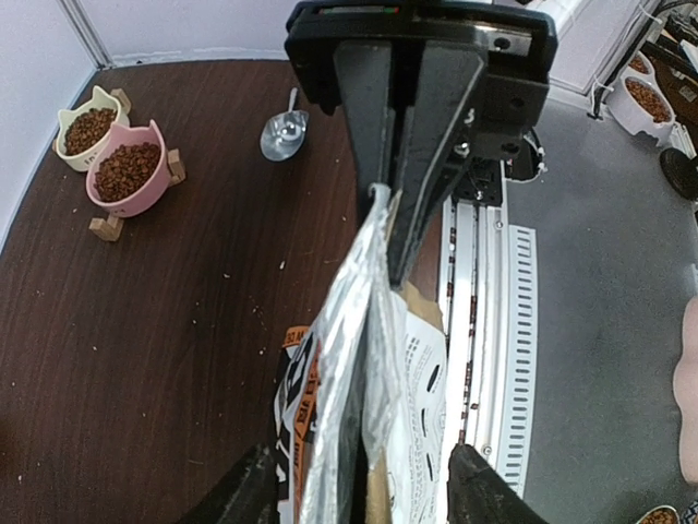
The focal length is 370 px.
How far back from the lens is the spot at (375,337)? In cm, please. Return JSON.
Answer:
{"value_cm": 9.5}
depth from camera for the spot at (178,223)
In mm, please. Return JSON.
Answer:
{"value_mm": 439}
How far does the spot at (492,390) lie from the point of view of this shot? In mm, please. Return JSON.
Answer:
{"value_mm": 380}
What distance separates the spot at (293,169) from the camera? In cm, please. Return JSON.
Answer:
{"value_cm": 46.8}
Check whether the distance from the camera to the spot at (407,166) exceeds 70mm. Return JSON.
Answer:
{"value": true}
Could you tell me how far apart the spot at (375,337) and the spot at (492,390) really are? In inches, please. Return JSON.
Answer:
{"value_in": 13.4}
